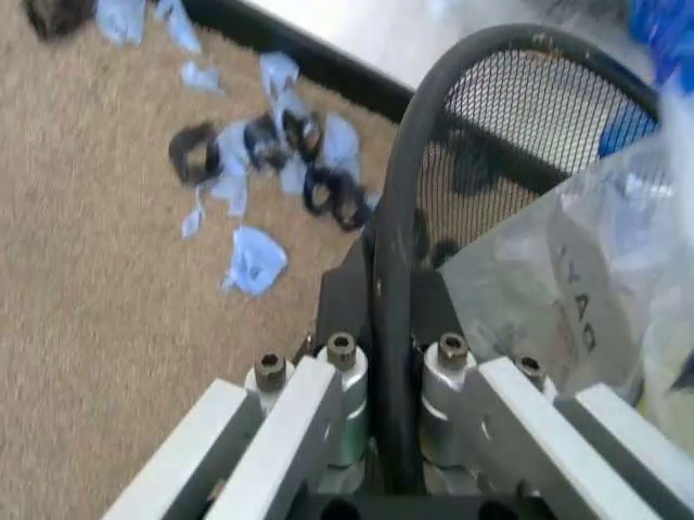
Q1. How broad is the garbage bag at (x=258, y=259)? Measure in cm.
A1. 5.5 centimetres

